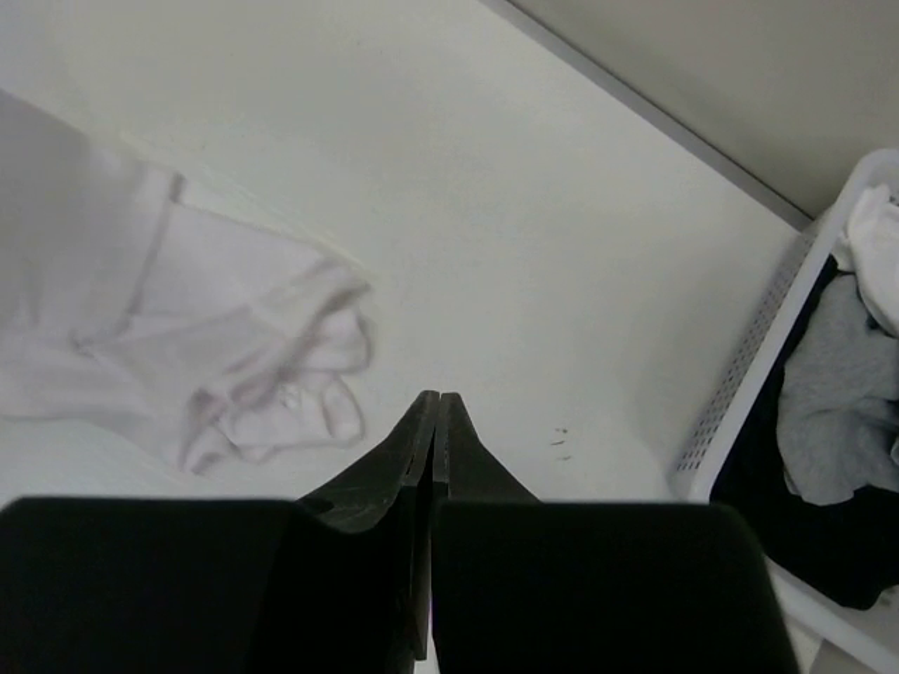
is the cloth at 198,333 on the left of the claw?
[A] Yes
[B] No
[A]
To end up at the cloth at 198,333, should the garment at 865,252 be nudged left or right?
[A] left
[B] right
[A]
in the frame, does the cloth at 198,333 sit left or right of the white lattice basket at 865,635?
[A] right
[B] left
[B]
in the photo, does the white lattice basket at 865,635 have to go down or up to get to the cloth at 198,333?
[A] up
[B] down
[A]
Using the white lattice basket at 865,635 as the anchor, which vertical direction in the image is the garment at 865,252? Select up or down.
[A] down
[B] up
[B]
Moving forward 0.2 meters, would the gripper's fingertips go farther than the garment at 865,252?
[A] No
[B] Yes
[A]
